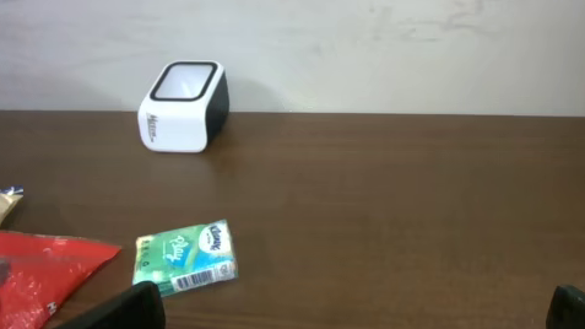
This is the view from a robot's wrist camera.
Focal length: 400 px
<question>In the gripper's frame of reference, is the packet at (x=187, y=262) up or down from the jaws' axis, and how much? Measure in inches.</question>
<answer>Move 5.2 in down.</answer>
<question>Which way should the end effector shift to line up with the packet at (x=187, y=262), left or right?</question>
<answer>Left!</answer>
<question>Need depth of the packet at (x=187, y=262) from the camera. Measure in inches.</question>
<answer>About 12.2 in from the camera.</answer>
